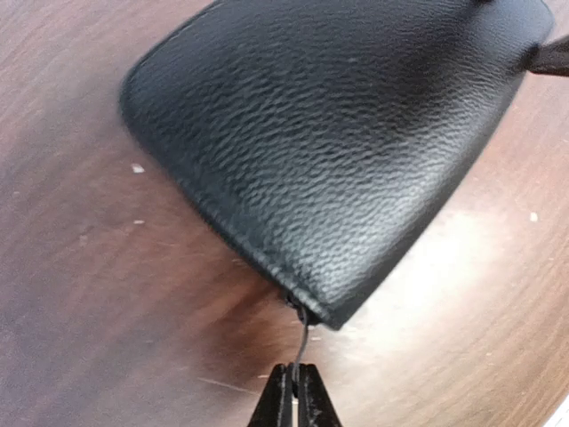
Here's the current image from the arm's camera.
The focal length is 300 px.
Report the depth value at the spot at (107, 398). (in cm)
around 10.5 cm
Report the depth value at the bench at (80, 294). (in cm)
around 10.5 cm
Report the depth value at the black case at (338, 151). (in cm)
around 9.5 cm
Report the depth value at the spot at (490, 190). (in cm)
around 12.3 cm
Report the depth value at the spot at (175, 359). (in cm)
around 10.9 cm
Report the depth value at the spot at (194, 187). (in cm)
around 9.4 cm
